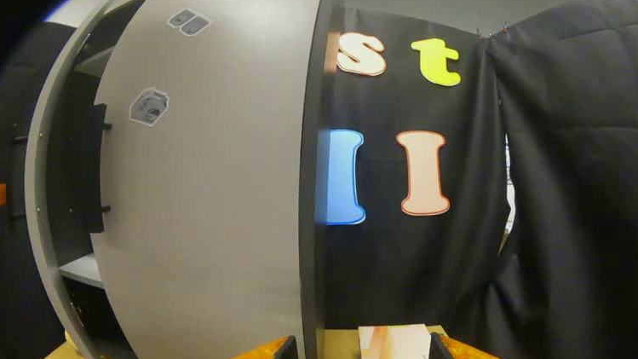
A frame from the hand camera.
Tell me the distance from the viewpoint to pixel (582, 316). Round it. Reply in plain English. From the viewpoint of this photo, pixel (582, 316) is 33 cm away.
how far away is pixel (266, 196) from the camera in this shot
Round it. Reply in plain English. The distance from the camera to pixel (266, 196) is 25 cm.
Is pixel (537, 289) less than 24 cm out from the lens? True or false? False
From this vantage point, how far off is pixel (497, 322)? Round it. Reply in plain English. In this image, the depth of pixel (497, 322) is roughly 65 cm.
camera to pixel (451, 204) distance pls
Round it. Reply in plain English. Pixel (451, 204) sits 82 cm from the camera.
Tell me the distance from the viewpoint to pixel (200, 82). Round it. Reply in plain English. The camera sees pixel (200, 82) at a depth of 24 cm.
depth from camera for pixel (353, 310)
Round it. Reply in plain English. The estimated depth of pixel (353, 310) from the camera is 76 cm.
